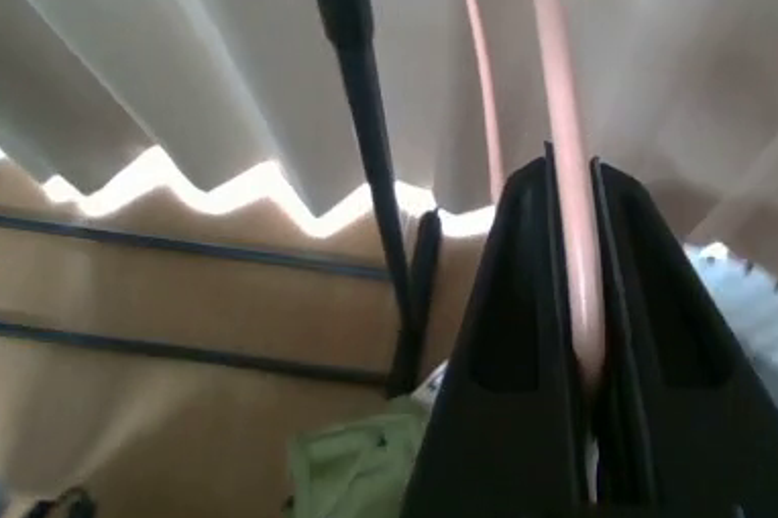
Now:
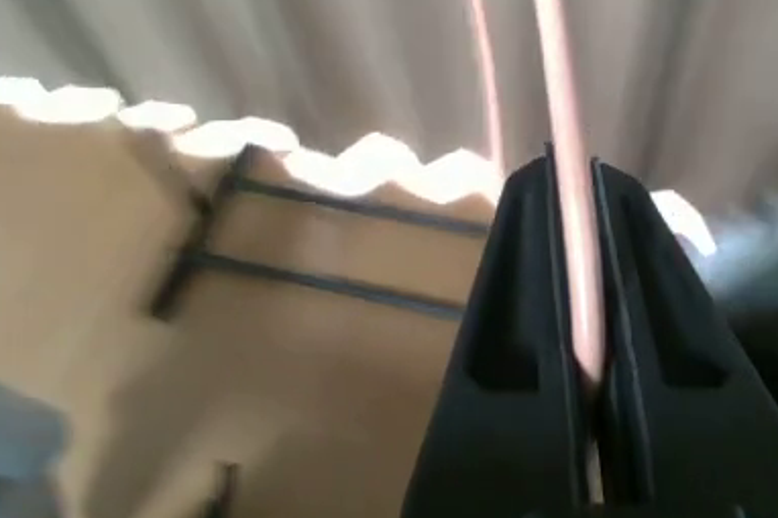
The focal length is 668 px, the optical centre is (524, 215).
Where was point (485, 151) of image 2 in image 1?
[270, 163]
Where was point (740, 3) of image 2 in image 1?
[527, 32]
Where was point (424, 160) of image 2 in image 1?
[198, 173]
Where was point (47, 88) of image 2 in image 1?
out of view
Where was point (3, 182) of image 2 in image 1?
out of view
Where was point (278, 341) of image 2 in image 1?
[26, 414]
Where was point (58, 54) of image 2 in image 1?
out of view
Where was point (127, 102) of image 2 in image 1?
out of view
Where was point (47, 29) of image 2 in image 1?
out of view
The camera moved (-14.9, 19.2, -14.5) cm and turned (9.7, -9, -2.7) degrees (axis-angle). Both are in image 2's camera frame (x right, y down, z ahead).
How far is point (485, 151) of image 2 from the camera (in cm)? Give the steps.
In image 1: (270, 163)
Lens distortion: small
With the camera's turn undone = (270, 163) rotated by (-9.7, 9, 2.7) degrees = (384, 267)
Shift in y = 267 - 151 = 116 px
Pixels from centre = 267 - 215 = 52 px
Depth = (focal length · move down - pixels from centre · move ahead) / shift = (668 · 19.2 - 52 · (-14.5)) / 116 = (12825.6 - (-754)) / 116 = 13579.6 / 116 = 117.1 cm
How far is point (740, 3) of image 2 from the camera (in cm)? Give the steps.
In image 1: (527, 32)
Lens distortion: small
With the camera's turn undone = (527, 32) rotated by (-9.7, 9, 2.7) degrees = (637, 151)
Shift in y = 151 - 3 = 148 px
Pixels from centre = 151 - 215 = -64 px
Depth = (focal length · move down - pixels from centre · move ahead) / shift = (668 · 19.2 - (-64) · (-14.5)) / 148 = (12825.6 - 928) / 148 = 11897.6 / 148 = 80.4 cm
